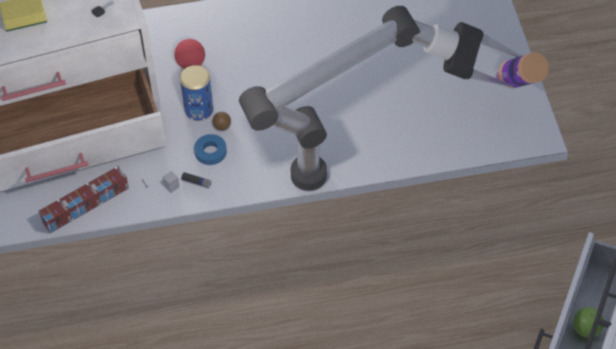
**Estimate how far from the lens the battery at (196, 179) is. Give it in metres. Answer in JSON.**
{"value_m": 2.95}

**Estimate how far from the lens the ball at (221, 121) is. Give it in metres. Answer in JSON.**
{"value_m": 3.01}

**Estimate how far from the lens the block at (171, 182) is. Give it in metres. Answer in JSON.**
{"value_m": 2.92}

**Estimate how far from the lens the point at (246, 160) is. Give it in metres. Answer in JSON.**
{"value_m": 3.00}

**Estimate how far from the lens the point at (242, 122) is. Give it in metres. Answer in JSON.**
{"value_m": 3.06}

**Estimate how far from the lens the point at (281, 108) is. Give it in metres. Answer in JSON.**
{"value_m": 2.73}

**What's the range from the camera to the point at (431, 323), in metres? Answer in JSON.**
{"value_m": 3.45}

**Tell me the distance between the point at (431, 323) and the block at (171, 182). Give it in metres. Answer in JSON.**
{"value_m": 0.88}

